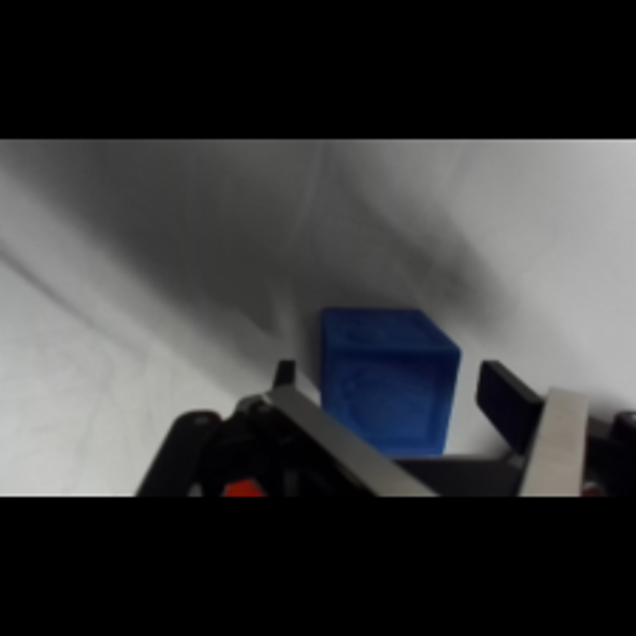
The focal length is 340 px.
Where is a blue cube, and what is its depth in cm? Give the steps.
Pixel: (390, 379)
Endpoints: (322, 383), (455, 383)
Span in pixels = 455 − 322 = 133 px
Real span ≈ 5.5 cm
Depth = focal length × real span / span in pixels = 340 × 5.5 / 133 = 14.1 cm
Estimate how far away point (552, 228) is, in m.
0.172
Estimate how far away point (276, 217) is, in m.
0.166
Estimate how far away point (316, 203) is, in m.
0.165
